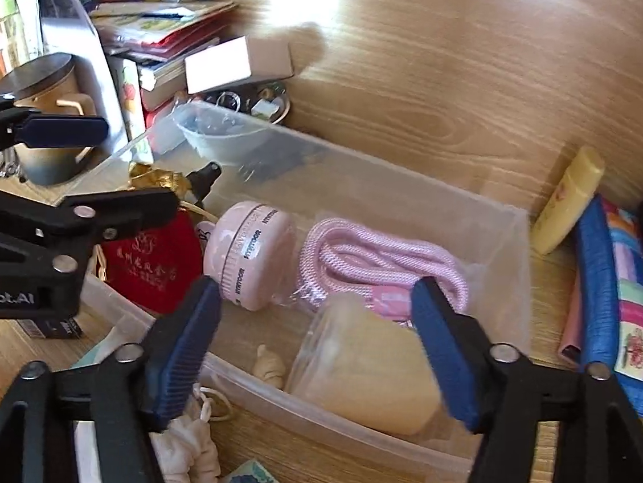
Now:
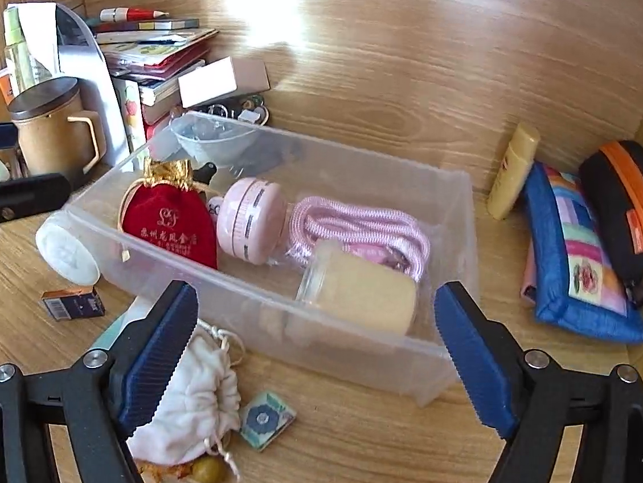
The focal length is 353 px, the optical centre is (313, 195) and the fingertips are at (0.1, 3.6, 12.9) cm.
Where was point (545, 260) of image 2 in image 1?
[595, 323]
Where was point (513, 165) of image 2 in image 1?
[570, 196]
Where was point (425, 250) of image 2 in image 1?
[461, 298]
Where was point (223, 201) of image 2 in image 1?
[215, 228]
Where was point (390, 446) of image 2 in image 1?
out of view
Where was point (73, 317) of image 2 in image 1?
[47, 336]
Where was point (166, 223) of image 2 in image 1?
[141, 249]
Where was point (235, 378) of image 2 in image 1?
[215, 452]
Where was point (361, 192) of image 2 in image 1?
[392, 216]
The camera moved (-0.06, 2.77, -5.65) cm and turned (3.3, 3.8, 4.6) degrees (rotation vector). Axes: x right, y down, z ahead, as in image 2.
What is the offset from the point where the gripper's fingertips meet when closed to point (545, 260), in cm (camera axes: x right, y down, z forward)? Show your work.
In image 1: (595, 323)
Lens distortion: too large to triangulate
Depth ≈ 22.6 cm
Right of the camera ≈ 17.9 cm
Down from the camera ≈ 5.0 cm
Offset = (right, down, depth) - fingertips = (17.9, 5.0, 22.6) - (0.1, 3.6, 12.9) = (17.8, 1.4, 9.7) cm
Between the fingers? no
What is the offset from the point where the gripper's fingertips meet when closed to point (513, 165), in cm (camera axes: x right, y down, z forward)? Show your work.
In image 1: (570, 196)
Lens distortion: large, but it mostly cancels out here
With the camera's turn undone = (570, 196) rotated by (-3.3, -3.8, -4.6) degrees = (536, 197)
Shift in y = 197 - 165 = 32 px
Pixels from centre = 197 - 195 = 2 px
Depth = (focal length * move down - pixels from centre * move ahead) / shift = (353 * 2.77 - 2 * (-5.65)) / 32 = (977.81 - (-11.3)) / 32 = 989.11 / 32 = 30.9 cm
Right of the camera ≈ 19.8 cm
Down from the camera ≈ -3.0 cm
Offset = (right, down, depth) - fingertips = (19.8, -3.0, 30.9) - (0.1, 3.6, 12.9) = (19.7, -6.6, 18.0) cm
Between the fingers? no
